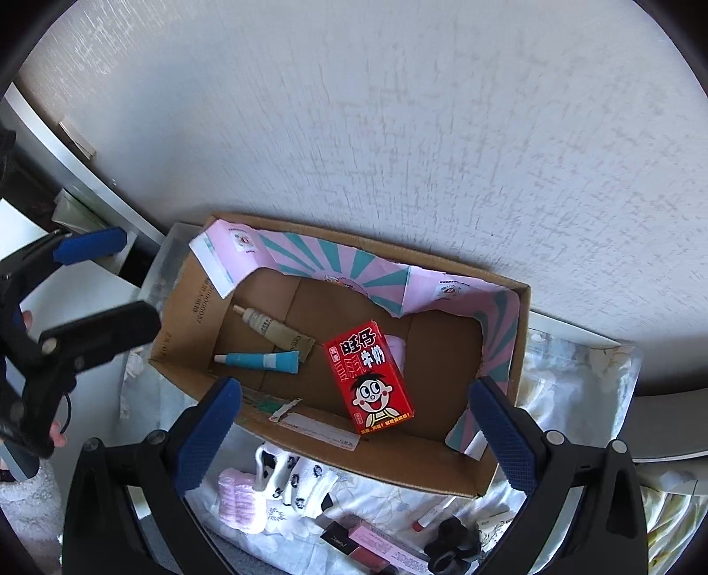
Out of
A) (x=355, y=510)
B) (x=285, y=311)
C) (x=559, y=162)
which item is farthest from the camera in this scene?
(x=285, y=311)

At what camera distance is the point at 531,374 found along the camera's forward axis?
0.811 feet

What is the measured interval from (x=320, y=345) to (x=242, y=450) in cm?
16.5

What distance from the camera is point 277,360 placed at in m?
0.29

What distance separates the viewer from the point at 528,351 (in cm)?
25.7

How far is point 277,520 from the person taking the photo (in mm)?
234

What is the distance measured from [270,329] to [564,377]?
35.4 centimetres

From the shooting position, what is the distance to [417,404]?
10.10 inches

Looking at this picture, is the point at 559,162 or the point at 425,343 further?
the point at 425,343

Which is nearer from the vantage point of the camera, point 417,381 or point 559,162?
point 559,162

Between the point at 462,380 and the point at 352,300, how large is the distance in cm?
14.9

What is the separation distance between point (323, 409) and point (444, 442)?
0.433 ft

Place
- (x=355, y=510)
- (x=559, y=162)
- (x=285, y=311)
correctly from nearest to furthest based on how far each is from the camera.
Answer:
(x=559, y=162)
(x=355, y=510)
(x=285, y=311)

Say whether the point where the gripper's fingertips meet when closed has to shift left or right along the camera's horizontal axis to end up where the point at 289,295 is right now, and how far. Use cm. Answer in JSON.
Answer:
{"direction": "left", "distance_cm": 7.7}

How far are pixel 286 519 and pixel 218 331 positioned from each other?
0.843ft

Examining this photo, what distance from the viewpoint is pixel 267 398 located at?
0.27 metres

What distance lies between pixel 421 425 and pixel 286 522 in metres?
0.20

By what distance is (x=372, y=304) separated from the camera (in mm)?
298

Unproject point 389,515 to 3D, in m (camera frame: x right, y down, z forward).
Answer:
(0.040, 0.237, 0.221)

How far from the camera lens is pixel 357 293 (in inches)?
11.99

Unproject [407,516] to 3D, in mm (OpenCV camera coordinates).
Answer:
(60, 239, 218)

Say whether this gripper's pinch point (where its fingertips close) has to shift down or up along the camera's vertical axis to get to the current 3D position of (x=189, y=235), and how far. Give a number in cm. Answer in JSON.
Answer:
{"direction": "up", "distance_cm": 14.2}

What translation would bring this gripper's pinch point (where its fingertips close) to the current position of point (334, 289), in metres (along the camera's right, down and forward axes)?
(-0.021, -0.045, 0.186)

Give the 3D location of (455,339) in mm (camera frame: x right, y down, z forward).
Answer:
(109, 45, 268)

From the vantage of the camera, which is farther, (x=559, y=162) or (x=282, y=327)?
(x=282, y=327)

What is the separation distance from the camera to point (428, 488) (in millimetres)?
143

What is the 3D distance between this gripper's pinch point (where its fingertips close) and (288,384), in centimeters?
18.9
